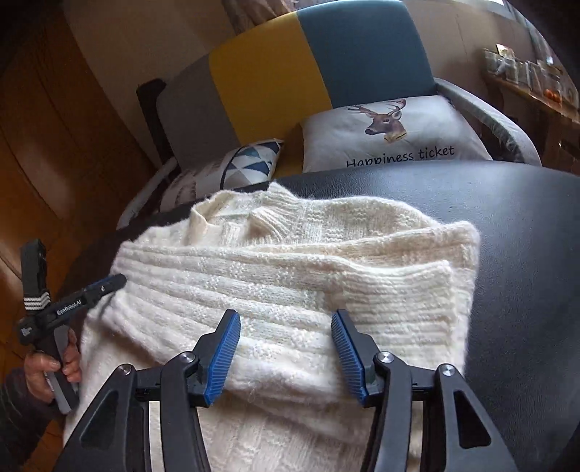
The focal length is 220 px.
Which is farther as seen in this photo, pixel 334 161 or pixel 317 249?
pixel 334 161

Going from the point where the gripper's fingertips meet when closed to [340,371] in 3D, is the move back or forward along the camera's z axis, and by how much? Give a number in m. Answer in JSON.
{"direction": "back", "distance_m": 0.026}

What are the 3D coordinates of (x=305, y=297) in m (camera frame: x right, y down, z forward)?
(0.013, 0.029, 0.141)

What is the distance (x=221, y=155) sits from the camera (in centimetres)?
77.1

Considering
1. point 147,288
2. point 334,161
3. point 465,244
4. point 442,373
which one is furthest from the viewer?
point 334,161

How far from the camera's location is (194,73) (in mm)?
633

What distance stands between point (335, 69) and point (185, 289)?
0.75 metres

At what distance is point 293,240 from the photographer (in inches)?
7.48

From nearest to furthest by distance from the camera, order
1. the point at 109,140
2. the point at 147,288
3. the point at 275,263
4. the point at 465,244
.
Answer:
1. the point at 465,244
2. the point at 275,263
3. the point at 147,288
4. the point at 109,140

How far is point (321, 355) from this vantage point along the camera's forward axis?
113 millimetres

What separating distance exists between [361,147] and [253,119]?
1.507 feet

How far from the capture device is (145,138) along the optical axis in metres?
1.15

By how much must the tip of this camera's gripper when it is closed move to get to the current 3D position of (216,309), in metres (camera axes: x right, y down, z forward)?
(-0.054, 0.007, 0.031)

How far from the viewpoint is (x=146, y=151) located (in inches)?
48.32

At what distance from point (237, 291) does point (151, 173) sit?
1.59 metres

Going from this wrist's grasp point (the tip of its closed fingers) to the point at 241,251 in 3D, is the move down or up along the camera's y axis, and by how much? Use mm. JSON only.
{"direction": "up", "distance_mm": 38}

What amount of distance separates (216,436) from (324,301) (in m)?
0.12

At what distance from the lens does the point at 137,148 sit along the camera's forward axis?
118.2 centimetres

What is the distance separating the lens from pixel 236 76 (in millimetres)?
608

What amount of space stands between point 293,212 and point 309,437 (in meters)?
0.18

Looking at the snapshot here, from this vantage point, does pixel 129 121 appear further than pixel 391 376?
Yes

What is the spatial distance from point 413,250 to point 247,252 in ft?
0.42

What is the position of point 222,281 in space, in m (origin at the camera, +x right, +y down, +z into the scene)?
(-0.051, 0.023, 0.176)

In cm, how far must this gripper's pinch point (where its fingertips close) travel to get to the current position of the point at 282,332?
1.2

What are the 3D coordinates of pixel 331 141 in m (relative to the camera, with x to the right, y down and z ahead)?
(0.118, -0.287, 0.513)

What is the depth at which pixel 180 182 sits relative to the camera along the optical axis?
29.42 inches

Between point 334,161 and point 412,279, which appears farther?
point 334,161
